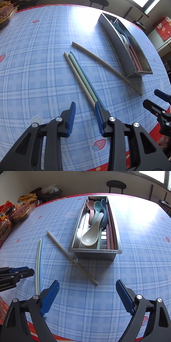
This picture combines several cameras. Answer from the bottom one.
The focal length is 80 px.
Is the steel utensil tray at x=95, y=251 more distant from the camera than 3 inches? yes
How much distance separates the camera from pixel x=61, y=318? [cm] 12 centimetres
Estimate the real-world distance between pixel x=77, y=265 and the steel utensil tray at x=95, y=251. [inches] 2 inches
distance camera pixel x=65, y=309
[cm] 13 centimetres
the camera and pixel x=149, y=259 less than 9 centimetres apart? no
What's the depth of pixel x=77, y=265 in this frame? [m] 0.17 metres
